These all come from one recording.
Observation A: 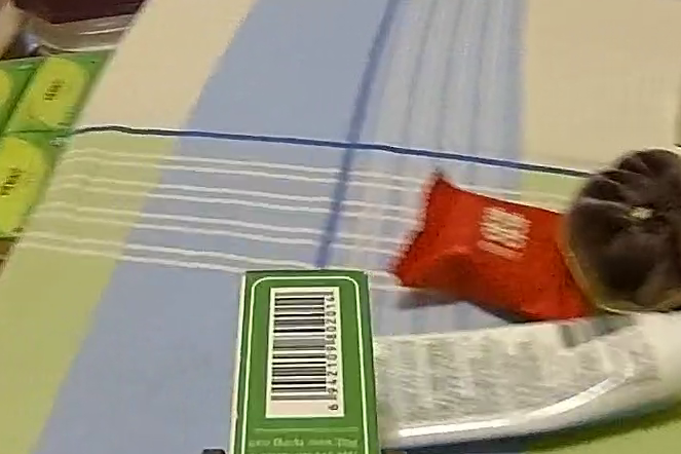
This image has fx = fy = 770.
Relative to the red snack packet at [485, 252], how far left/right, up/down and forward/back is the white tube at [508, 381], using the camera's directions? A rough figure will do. right by 3 millimetres, then down by 40 millimetres, then back by 22 millimetres
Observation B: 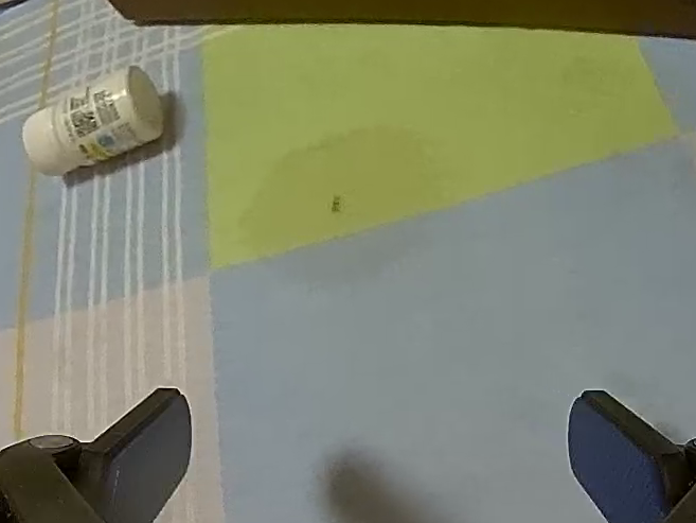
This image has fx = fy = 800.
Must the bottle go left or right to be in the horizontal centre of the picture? right
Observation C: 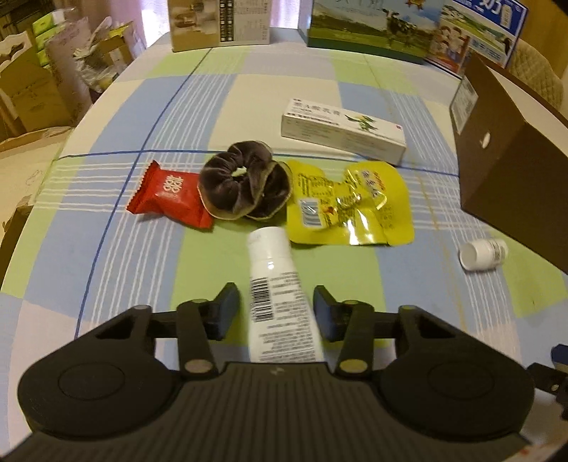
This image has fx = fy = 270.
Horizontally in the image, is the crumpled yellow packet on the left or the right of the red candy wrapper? right
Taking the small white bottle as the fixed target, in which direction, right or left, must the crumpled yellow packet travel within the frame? right
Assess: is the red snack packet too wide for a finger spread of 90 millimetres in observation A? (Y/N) N
